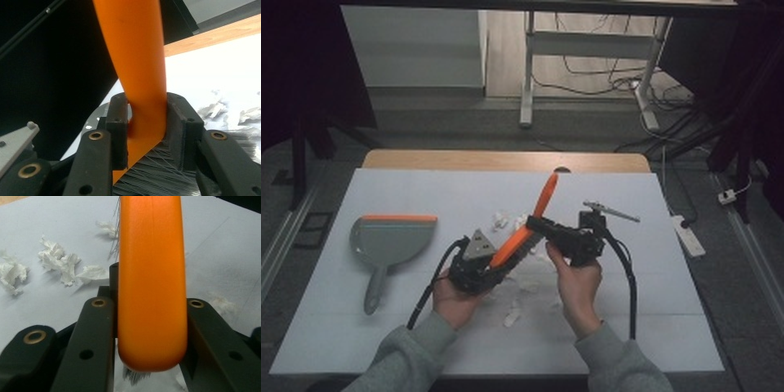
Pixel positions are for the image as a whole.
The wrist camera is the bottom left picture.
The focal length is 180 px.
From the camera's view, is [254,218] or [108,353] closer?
[108,353]

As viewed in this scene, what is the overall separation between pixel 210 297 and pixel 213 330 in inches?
6.44

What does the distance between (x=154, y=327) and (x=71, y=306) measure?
0.141 m

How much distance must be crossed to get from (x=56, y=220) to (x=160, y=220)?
0.259m

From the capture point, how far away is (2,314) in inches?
6.97

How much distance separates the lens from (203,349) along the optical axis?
6.2 cm

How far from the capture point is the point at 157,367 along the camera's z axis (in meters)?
0.069

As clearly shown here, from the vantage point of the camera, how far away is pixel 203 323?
0.233 feet

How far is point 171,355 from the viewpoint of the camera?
69 mm

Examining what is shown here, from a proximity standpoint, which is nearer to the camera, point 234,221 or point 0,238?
point 0,238

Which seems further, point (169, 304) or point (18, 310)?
point (18, 310)

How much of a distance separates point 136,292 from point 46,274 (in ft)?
0.583

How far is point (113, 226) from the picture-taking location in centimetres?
26.7

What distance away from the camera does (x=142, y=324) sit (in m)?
0.070

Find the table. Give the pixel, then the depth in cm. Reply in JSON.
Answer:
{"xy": [2, 310], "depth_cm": 18.0}

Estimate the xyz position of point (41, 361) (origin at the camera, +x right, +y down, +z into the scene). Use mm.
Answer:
(-28, 21, 54)

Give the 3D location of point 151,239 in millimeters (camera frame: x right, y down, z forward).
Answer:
(9, -23, 76)

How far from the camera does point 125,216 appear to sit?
3.12 inches
